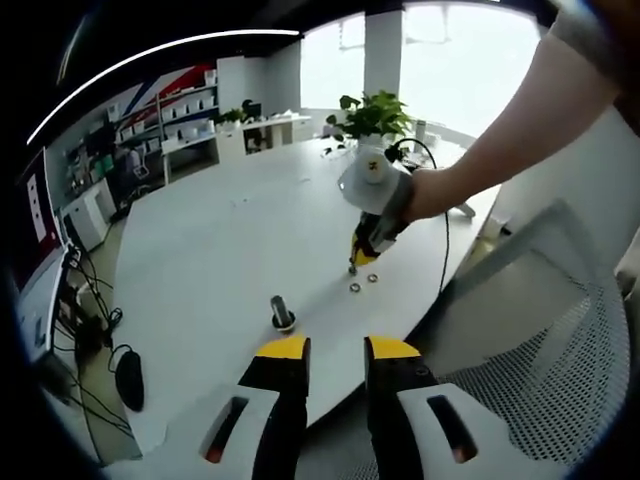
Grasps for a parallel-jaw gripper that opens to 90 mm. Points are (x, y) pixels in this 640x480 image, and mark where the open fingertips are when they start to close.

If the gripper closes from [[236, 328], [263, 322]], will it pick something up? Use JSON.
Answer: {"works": false, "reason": "misses"}

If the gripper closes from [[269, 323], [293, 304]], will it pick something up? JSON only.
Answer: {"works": true}

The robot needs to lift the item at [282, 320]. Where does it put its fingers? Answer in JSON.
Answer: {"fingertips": [[258, 315], [303, 311]]}

